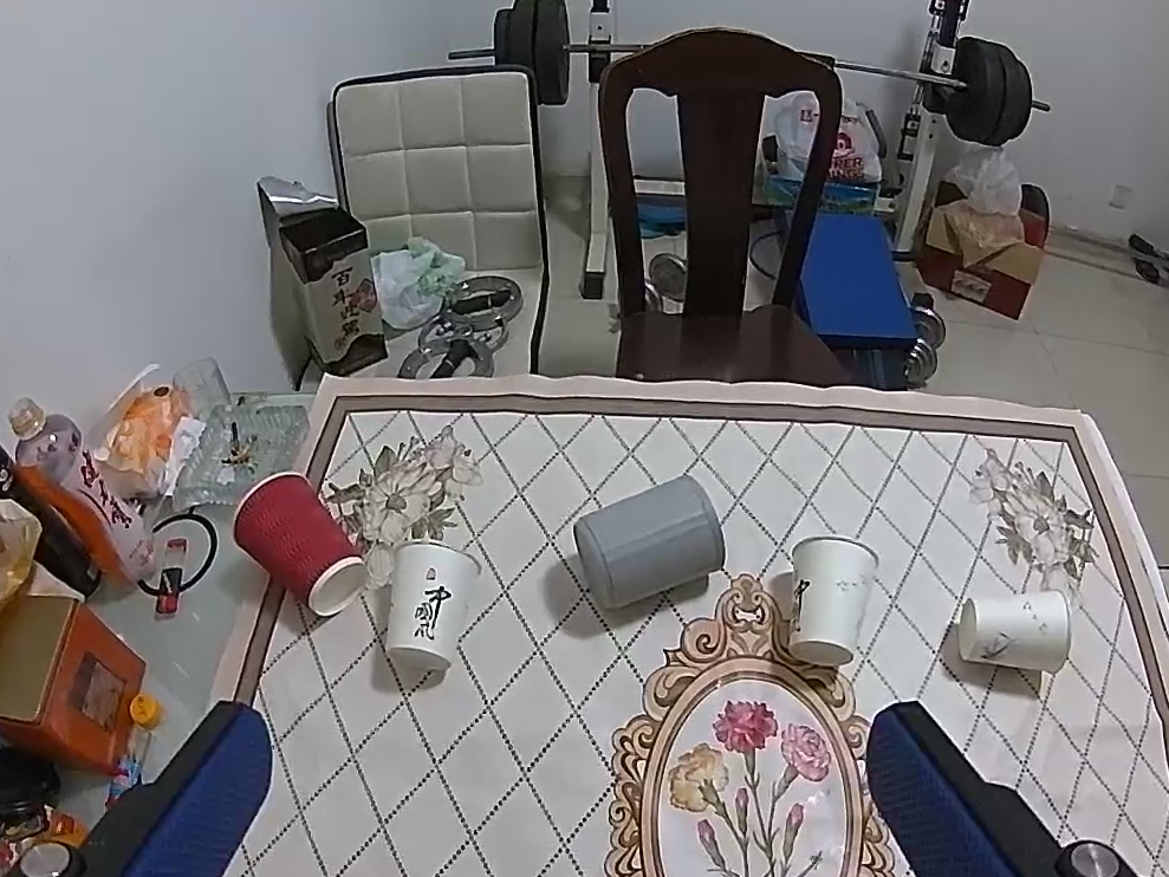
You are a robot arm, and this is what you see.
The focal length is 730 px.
Query: How broad is the grey cup at x=648, y=541, in centimetres? A rough figure will do. Number only.
Result: 11
Query: Estimate depth: the table at x=1136, y=523. Report lengths in centimetres. A rough figure will do. Number only.
Result: 61
Query: From this vantage point, how far off is the red cup at x=296, y=541, in centimetres? A rough figure will do. Number only.
Result: 57
